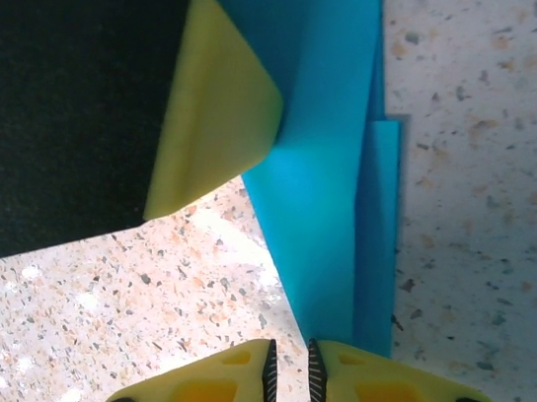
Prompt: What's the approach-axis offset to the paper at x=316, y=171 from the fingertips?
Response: Approx. 1.7 cm

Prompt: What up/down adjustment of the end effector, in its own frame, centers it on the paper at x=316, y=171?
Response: Up by 4.1 cm

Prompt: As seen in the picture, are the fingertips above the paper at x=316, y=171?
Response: No

